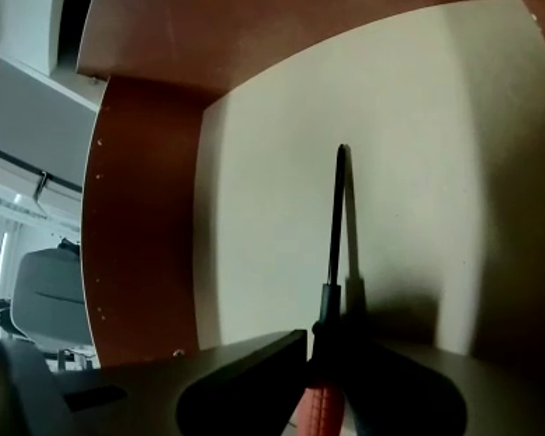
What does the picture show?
A wrist-camera view of dark gripper fingers at a red-handled screwdriver over a pale panel with reddish-brown sides, with part of a room visible at the left.
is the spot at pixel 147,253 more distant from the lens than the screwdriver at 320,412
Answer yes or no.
Yes
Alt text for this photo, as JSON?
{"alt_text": "A gripper's dark fingers around a tool with a red handle and a dark shaft, against a pale surface with reddish-brown sides"}
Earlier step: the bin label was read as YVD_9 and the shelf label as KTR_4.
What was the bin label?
The bin label was YVD_9.
